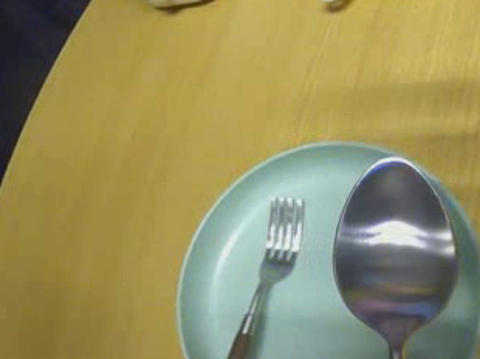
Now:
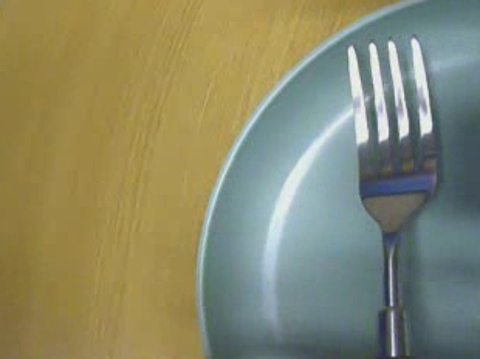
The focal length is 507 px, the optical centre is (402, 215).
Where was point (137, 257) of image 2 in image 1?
[140, 299]
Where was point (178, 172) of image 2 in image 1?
[166, 249]
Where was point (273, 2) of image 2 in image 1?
[218, 148]
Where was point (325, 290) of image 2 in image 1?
[241, 307]
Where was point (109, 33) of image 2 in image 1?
[119, 159]
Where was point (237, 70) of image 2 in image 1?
[199, 190]
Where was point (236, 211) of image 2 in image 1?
[195, 266]
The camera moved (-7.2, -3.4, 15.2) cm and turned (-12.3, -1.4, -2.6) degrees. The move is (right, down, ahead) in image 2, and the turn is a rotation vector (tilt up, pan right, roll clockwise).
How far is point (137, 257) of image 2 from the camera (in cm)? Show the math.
In image 1: (140, 299)
Lens distortion: too large to triangulate
Estimated depth ~ 21.2 cm
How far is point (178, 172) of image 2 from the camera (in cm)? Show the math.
In image 1: (166, 249)
Lens distortion: too large to triangulate
Estimated depth ~ 21.0 cm
